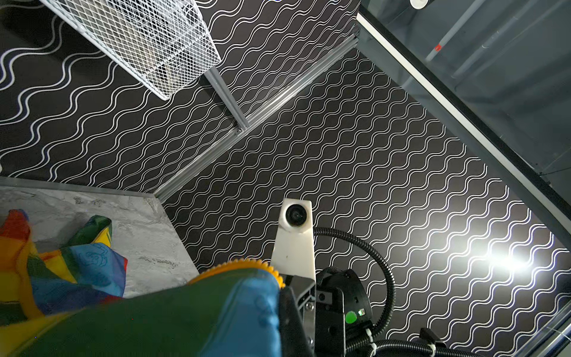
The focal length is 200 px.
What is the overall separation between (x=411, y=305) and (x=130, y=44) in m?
0.777

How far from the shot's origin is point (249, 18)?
42.8 centimetres

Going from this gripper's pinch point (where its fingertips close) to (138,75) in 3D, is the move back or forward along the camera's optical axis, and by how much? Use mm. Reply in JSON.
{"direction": "forward", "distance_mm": 145}

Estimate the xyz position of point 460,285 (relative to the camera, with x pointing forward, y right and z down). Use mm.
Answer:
(533, 485, 295)

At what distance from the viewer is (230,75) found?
0.499 m

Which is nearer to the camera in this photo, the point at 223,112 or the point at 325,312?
the point at 325,312

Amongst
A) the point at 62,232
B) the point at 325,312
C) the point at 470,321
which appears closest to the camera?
the point at 325,312

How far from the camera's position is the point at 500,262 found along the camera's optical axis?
532 mm

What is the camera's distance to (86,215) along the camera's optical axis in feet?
1.330

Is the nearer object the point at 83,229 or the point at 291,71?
the point at 83,229

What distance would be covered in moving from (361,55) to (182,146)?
673mm

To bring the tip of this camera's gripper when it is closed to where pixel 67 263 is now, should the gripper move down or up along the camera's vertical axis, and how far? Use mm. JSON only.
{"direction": "down", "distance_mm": 77}

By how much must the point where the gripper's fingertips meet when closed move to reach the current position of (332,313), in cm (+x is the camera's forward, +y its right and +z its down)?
(8.7, 4.8, 7.2)

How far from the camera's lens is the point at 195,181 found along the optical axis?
67.4 centimetres

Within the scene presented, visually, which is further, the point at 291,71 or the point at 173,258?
the point at 291,71

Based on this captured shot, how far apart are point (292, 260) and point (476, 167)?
2.308 ft

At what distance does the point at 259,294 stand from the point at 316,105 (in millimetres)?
674

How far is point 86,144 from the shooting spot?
0.391 m

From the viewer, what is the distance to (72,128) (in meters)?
0.358

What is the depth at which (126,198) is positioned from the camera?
53.2 centimetres

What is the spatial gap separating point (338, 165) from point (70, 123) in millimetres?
634

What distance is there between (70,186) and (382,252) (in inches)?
30.75

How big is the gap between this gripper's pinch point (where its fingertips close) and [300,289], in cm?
7.7

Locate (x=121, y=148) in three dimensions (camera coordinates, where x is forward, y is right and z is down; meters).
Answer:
(0.448, -0.360, -0.042)

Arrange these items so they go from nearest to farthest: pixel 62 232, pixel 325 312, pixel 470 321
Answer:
pixel 325 312 → pixel 62 232 → pixel 470 321

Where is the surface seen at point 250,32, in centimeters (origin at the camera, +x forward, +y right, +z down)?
(45.3, -7.0, -29.0)

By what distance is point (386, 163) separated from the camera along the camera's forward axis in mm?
624
